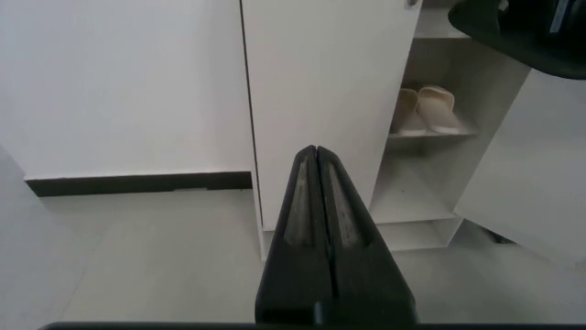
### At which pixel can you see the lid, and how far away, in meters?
no lid in view

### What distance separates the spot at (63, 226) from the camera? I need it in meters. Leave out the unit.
0.809

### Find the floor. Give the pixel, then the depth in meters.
(157, 247), 0.769m

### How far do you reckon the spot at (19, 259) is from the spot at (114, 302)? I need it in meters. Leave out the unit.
0.299

